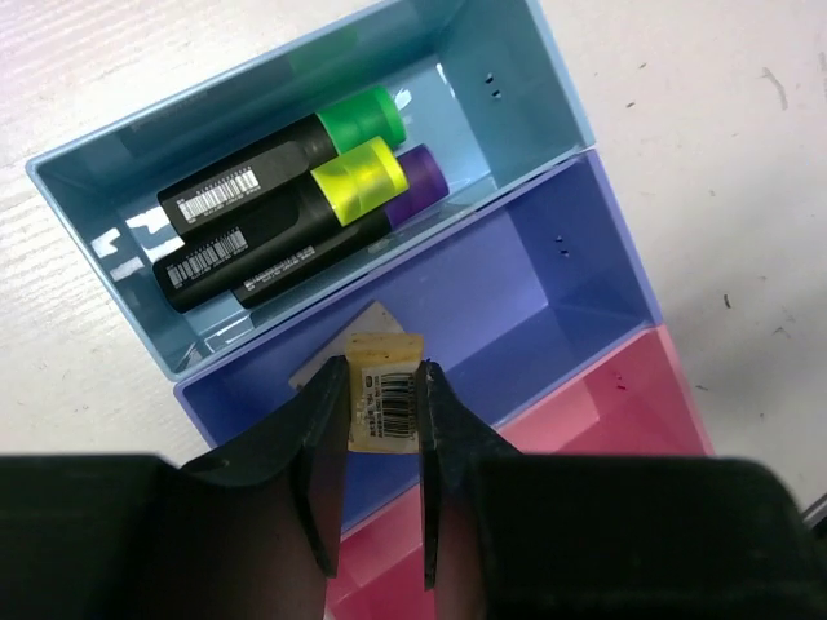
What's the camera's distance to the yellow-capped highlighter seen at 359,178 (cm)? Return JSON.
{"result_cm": 20.0}
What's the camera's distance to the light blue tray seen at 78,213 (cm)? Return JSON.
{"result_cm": 15.1}
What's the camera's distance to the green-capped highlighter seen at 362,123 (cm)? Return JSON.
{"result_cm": 21.2}
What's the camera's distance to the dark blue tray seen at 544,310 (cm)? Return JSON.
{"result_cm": 26.4}
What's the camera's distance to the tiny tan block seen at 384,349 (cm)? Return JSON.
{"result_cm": 13.7}
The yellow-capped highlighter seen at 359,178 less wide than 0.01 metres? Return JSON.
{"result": false}
